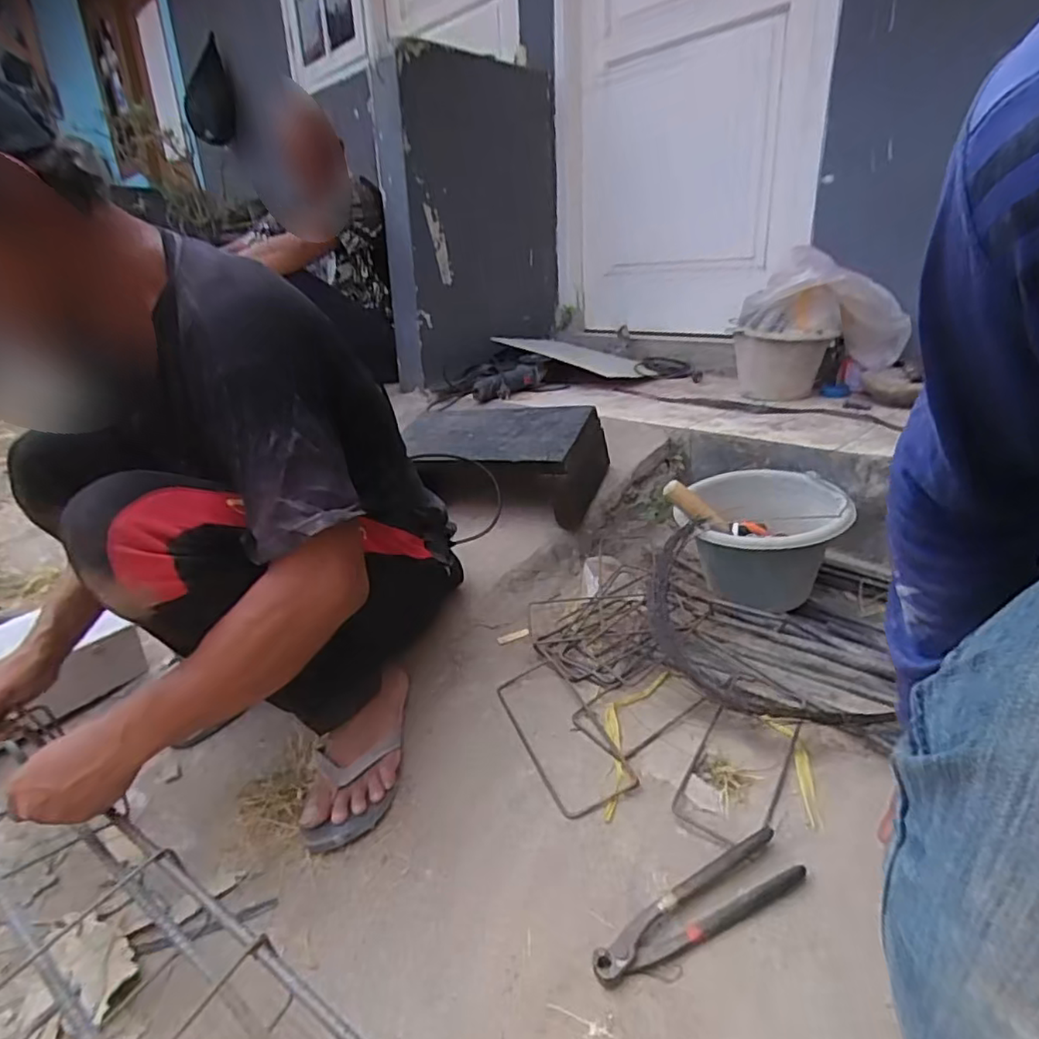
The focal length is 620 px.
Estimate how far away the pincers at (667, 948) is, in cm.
58.7
